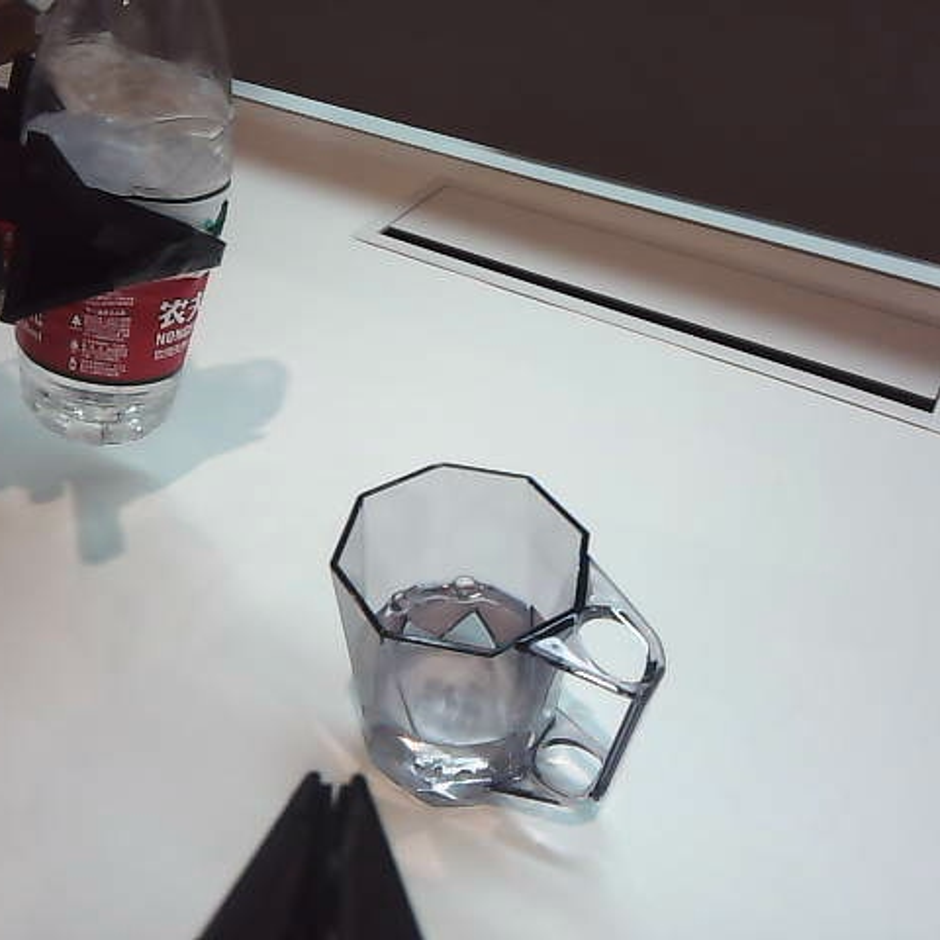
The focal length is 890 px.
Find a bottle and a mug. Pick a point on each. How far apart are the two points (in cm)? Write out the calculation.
Bottle: pixel (130, 96), depth ~ 29.8 cm
Mug: pixel (470, 586), depth ~ 32.8 cm
Offset in the image plane ~ 20.3 cm
Depth offset = 32.8 - 29.8 = 3.0 cm
Distance = sqrt(offset in the image plane**2 + depth offset**2) = sqrt(20.3**2 + 3.0**2) = 20.5 cm
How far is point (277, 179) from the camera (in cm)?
69.7
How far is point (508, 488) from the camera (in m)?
0.296
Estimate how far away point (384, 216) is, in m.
0.653
